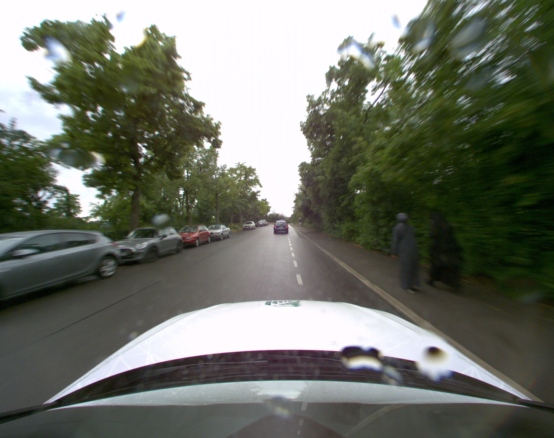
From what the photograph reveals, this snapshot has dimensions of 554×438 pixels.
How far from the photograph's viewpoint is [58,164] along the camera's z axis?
39.4 feet

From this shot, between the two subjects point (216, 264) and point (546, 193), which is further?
point (216, 264)

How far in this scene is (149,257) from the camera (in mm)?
8806

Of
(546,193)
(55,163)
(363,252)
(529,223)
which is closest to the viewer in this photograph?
(546,193)

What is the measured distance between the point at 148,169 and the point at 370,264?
1155 cm

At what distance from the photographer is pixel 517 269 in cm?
390

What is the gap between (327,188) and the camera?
14612 mm

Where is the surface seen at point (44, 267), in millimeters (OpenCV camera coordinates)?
(-5063, 1045, 4785)

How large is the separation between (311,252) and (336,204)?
6.46m

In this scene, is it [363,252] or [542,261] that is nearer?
[542,261]

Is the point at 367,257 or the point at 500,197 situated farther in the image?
the point at 367,257

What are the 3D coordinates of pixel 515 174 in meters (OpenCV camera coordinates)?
(3.68, -0.68, 3.28)

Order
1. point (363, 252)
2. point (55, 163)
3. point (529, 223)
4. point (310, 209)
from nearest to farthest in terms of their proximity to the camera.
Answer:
1. point (529, 223)
2. point (363, 252)
3. point (55, 163)
4. point (310, 209)

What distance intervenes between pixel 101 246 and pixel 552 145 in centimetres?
952

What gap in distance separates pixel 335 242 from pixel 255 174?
97.8 ft

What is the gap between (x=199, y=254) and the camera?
10.3m

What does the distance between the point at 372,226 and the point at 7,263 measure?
9.63 metres

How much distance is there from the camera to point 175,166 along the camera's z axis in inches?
447

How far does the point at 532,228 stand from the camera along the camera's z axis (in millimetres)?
3426

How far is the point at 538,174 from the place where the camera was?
125 inches

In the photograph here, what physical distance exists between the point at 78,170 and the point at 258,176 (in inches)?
1280

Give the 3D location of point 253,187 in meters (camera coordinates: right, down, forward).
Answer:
(-4.02, -5.40, 37.47)

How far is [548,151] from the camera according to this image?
9.81 ft
